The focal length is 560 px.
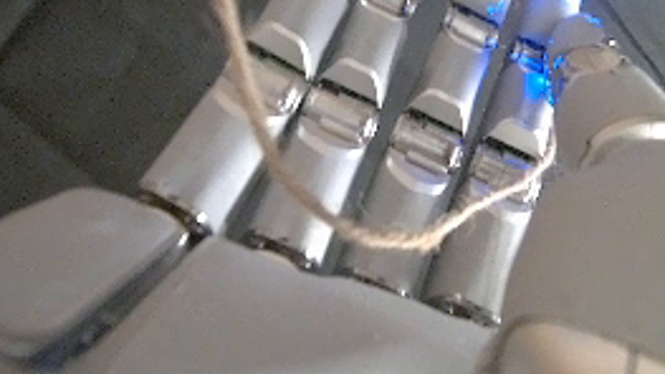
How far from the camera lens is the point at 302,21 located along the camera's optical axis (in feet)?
0.365

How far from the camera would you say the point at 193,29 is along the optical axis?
40.0 cm

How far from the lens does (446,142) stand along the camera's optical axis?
11.5 centimetres

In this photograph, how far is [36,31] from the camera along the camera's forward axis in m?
0.382

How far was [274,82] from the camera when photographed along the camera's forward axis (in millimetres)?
107

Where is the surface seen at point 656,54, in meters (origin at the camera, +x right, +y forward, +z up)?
(0.301, 0.481, 0.114)

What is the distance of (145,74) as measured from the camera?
397mm

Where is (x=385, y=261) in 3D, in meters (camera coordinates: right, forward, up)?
(0.011, 0.106, -0.013)

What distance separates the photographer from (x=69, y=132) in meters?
0.392

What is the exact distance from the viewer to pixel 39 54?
1.258 ft

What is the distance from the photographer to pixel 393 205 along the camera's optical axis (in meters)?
0.110
